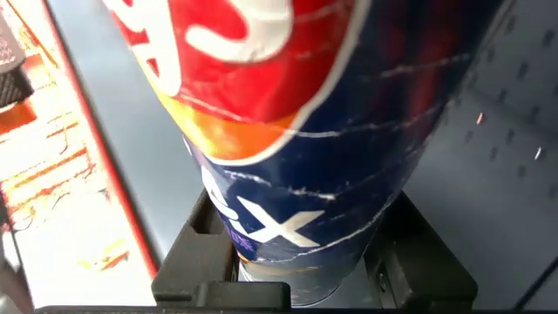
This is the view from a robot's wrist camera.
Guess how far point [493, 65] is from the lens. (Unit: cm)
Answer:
Roughly 21.1cm from the viewpoint.
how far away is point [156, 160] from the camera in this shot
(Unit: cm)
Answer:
Looks like 30.3cm.
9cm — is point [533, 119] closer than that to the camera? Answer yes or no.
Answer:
no
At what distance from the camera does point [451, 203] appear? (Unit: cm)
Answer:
Around 26.0cm.
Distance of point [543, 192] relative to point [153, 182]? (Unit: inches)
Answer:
About 13.4in.
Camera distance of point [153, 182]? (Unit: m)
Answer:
Roughly 0.286m from the viewpoint.
